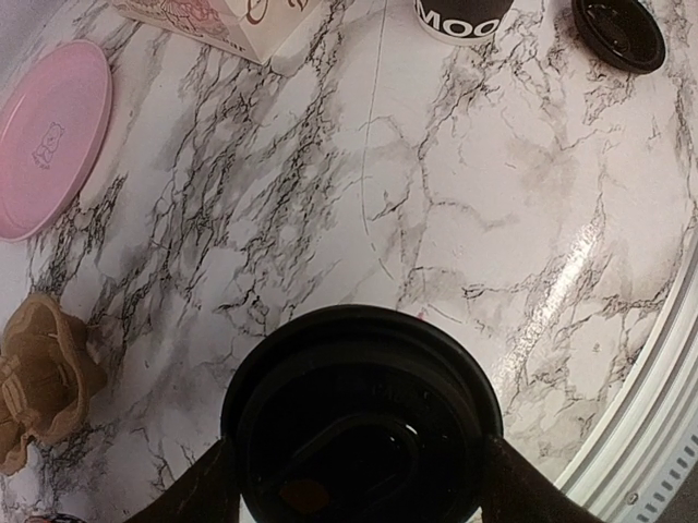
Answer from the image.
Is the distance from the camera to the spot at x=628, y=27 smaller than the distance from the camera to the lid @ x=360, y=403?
No.
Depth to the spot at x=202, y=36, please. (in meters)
It's 0.225 meters away.
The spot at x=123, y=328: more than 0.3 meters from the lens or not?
No.
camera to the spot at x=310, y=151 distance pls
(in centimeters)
I'd say 22.7 centimeters.
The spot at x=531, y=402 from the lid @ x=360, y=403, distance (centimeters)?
My estimate is 15.9 centimeters.
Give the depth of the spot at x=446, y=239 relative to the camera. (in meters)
About 0.214 meters.
